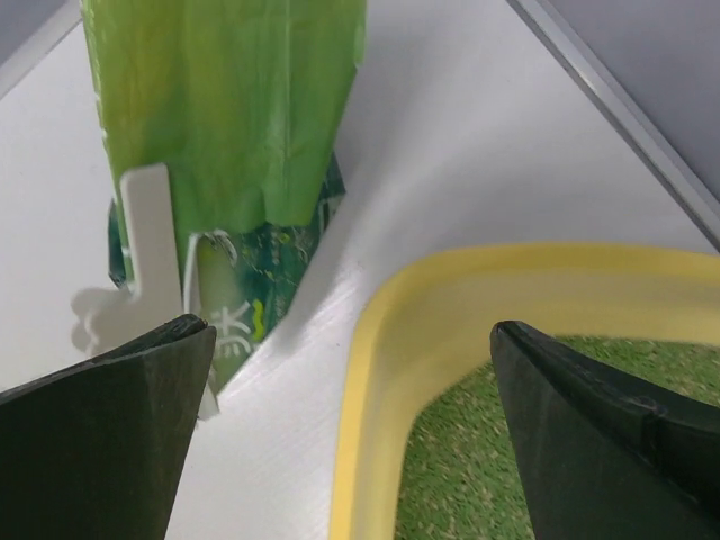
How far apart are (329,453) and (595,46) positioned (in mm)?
351

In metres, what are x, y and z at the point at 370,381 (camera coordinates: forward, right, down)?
(0.271, 0.006, 0.062)

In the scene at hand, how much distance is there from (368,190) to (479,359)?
14.2 cm

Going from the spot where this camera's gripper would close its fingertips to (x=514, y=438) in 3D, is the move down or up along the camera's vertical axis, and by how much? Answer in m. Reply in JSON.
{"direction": "down", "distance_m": 0.027}

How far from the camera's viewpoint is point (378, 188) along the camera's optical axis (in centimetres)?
35.1

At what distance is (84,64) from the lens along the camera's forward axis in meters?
0.370

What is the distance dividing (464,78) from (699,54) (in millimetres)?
139

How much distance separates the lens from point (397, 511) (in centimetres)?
35.0

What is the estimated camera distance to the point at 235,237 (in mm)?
232

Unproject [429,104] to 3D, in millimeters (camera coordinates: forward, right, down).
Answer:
(346, 50, -119)

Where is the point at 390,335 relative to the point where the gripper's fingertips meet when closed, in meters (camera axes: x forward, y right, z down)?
(0.126, 0.020, 0.020)

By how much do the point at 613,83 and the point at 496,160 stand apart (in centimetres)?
9.8

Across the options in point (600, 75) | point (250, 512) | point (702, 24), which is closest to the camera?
point (702, 24)

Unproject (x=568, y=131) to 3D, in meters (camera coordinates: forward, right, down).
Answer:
(0.337, 0.146, -0.097)

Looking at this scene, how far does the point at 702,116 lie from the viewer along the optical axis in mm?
303

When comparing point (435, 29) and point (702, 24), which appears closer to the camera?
point (702, 24)

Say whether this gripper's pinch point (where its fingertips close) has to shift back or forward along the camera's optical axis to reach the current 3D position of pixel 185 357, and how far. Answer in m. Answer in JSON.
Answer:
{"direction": "back", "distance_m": 0.023}

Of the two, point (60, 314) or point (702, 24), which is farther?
point (60, 314)

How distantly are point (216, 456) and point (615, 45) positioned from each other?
0.410 m

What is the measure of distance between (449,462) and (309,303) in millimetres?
152

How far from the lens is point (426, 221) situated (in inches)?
13.70

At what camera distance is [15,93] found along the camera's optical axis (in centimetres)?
37.6

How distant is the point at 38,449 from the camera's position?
6.9 centimetres

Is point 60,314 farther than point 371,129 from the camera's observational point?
Yes

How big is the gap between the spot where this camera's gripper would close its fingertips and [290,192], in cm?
10.3

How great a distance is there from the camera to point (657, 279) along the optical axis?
0.804 ft

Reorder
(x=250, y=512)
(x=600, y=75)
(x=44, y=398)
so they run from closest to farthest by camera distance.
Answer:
(x=44, y=398) → (x=600, y=75) → (x=250, y=512)
